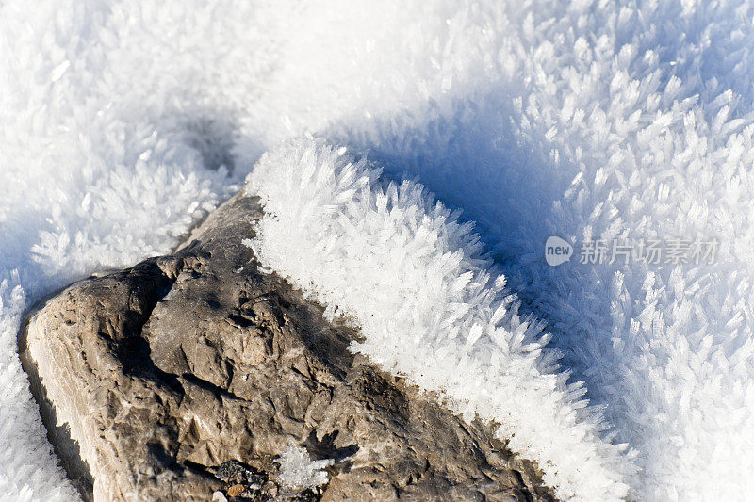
Estimate how far from the lens the gray rock near (x=238, y=388) is.
about 34.1 cm
